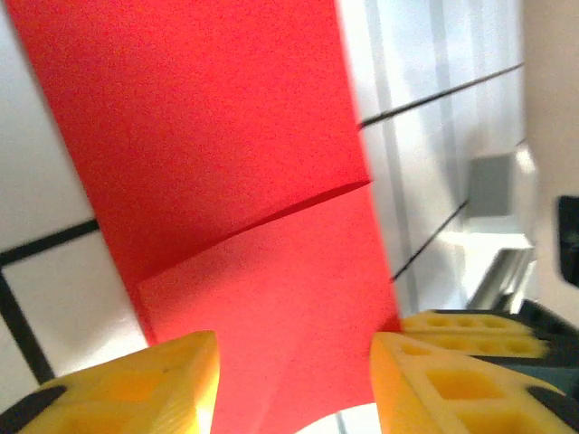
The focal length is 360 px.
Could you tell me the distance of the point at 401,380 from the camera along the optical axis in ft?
0.24

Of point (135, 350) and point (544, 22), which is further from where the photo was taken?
point (544, 22)

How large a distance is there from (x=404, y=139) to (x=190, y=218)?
0.17 meters

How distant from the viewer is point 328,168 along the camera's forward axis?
0.14 m

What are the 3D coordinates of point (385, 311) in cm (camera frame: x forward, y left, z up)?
(15.2, -4.2, -3.9)

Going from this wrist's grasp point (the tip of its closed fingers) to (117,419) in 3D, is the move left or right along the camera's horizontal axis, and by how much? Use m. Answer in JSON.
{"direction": "left", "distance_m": 0.030}

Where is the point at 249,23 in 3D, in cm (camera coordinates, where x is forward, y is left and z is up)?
(12.6, 1.4, 6.9)

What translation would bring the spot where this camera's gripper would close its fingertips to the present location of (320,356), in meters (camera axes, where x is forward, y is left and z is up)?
(0.052, -0.012, -0.022)

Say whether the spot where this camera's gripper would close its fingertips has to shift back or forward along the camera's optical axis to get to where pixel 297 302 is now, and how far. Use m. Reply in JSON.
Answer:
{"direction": "forward", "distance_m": 0.045}

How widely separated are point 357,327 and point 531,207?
0.29 meters

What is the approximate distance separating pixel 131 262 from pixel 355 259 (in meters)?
0.09

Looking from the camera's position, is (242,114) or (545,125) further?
(545,125)

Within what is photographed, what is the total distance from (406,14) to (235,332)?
0.22 metres

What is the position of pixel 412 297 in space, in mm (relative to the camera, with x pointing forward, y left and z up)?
(252, -88, -55)

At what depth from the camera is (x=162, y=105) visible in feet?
0.36

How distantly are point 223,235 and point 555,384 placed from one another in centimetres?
12.5

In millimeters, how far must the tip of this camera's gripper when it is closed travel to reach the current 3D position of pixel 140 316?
49

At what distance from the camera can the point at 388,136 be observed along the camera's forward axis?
0.22 meters

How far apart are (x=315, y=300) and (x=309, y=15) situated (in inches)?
4.41

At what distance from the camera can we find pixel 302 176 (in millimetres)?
141

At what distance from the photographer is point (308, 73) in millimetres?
139

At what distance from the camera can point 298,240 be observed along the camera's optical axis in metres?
0.14

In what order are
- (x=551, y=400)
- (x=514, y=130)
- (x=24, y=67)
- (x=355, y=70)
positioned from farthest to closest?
1. (x=514, y=130)
2. (x=355, y=70)
3. (x=24, y=67)
4. (x=551, y=400)

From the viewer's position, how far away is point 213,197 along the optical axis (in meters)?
0.12

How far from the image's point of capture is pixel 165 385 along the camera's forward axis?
0.214 ft

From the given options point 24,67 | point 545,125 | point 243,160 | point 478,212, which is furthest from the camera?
point 545,125

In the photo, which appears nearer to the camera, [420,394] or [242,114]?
[420,394]
